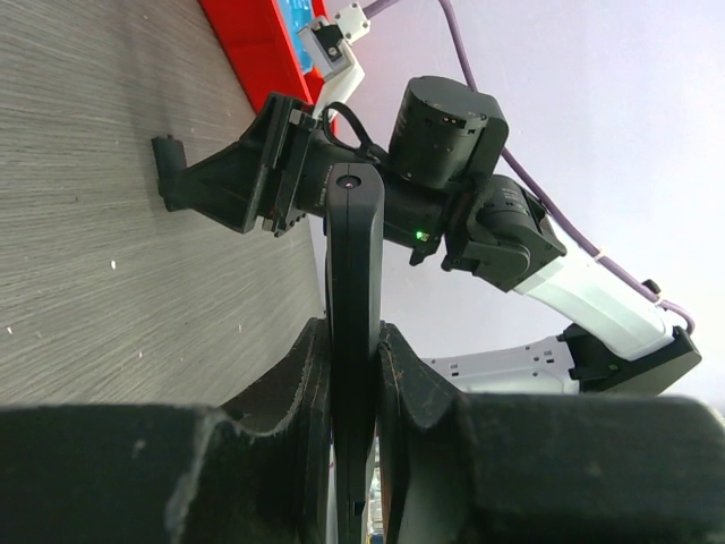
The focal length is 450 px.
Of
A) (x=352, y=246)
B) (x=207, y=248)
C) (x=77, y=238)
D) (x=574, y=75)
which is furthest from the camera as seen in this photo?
(x=574, y=75)

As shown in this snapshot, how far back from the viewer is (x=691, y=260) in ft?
2.529

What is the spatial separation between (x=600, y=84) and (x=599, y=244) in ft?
0.882

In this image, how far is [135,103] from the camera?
31.8cm

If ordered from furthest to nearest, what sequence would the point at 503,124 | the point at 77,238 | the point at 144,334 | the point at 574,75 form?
the point at 574,75 → the point at 144,334 → the point at 503,124 → the point at 77,238

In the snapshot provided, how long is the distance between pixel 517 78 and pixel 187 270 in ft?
2.118

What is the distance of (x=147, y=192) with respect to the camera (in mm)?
322

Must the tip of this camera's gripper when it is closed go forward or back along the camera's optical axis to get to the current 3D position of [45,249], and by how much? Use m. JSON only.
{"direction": "forward", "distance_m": 0.078}

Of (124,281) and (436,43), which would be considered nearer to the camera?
(124,281)

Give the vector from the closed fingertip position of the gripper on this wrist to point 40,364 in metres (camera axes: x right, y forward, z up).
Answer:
(-0.156, 0.068, -0.026)

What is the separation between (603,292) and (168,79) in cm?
40.7

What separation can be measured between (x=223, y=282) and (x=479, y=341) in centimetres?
56.0

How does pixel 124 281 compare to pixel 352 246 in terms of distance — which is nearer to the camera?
pixel 352 246

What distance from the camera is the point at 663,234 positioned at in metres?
0.768

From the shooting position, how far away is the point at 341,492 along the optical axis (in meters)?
0.137

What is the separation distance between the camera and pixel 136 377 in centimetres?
28.6

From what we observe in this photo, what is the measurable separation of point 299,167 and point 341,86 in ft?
0.210

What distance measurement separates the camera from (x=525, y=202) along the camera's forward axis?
1.141 ft

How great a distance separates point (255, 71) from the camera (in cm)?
49.9

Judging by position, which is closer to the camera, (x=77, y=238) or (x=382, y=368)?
(x=382, y=368)

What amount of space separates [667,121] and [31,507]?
91.9 centimetres

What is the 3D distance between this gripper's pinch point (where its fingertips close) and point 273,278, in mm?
431

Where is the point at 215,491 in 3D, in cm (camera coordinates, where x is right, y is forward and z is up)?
(-1.1, 3.3, -1.6)

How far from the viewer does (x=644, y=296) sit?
1.372ft

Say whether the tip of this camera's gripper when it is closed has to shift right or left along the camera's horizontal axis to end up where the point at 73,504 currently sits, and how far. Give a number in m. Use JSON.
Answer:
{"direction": "left", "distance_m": 0.016}

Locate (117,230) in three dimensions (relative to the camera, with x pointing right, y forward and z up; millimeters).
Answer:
(-158, 284, 28)

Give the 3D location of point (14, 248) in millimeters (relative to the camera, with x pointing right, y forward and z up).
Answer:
(-167, 210, 12)
